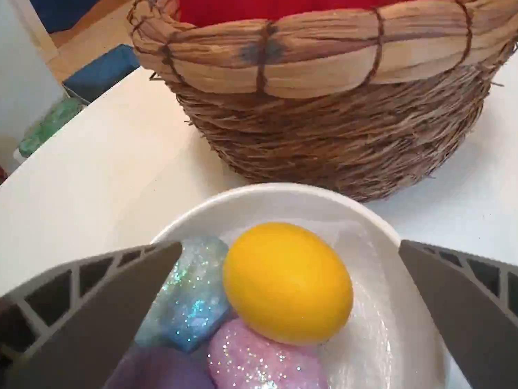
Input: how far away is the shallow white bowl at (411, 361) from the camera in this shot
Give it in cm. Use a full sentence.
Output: From where the picture was taken, the shallow white bowl at (411, 361) is about 12.7 centimeters away.
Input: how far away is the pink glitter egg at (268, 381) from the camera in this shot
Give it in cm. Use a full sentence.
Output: From where the picture was taken, the pink glitter egg at (268, 381) is about 10.8 centimeters away.
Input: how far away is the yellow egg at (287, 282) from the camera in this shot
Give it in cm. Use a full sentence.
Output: From where the picture was taken, the yellow egg at (287, 282) is about 10.7 centimeters away.
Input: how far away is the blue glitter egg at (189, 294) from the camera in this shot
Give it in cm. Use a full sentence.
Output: From where the picture was taken, the blue glitter egg at (189, 294) is about 12.8 centimeters away.
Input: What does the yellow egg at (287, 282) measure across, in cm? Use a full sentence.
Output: To grasp the yellow egg at (287, 282), the gripper must open about 4.8 centimeters.
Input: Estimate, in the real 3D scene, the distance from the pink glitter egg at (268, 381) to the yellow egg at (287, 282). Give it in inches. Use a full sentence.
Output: Going straight from the pink glitter egg at (268, 381) to the yellow egg at (287, 282) covers 1.4 inches.
